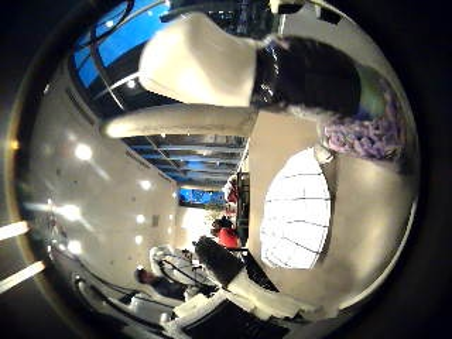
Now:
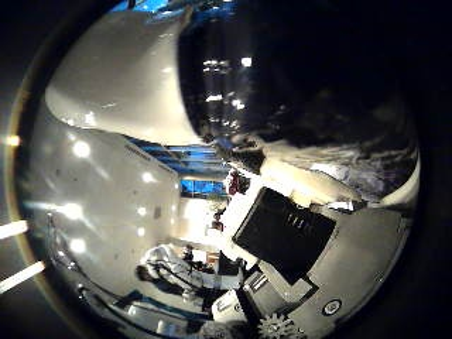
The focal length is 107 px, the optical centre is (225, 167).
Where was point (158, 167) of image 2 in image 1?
[158, 175]
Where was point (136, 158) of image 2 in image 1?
[136, 165]
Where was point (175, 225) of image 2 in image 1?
[173, 234]
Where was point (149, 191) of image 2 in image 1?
[147, 199]
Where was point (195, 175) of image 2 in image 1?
[193, 185]
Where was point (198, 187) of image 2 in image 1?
[196, 196]
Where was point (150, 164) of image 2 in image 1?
[149, 172]
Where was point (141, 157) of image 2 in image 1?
[141, 164]
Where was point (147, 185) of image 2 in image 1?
[146, 193]
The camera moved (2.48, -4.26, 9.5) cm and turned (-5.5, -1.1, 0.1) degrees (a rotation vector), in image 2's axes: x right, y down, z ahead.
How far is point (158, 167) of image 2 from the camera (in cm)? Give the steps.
Same point in image 1: (158, 175)
Lens distortion: too large to triangulate
Depth ~ 494.9 cm
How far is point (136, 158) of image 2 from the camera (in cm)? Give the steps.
Same point in image 1: (136, 165)
Lens distortion: too large to triangulate
Depth ~ 350.7 cm
